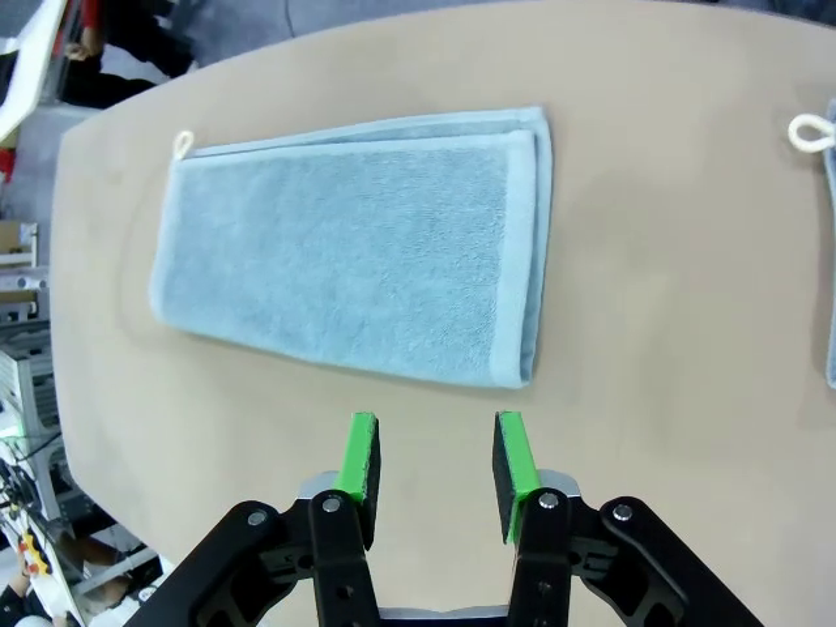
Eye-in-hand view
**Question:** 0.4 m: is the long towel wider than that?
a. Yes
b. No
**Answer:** b

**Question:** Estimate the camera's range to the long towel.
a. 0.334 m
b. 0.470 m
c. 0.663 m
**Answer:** a

